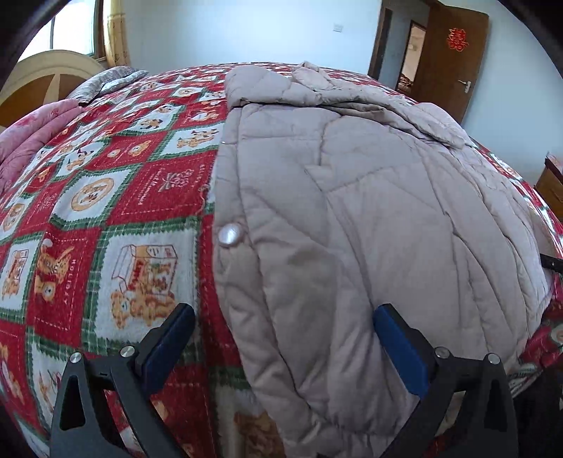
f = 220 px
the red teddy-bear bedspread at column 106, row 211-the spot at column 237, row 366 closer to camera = The spot at column 237, row 366
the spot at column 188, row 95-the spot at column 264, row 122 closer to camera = The spot at column 264, row 122
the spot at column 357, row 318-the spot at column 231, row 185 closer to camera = The spot at column 357, row 318
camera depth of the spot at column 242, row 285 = 9.9 centimeters
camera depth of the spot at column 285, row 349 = 8.4 centimeters
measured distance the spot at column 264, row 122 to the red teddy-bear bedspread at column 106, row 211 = 17.1 centimeters
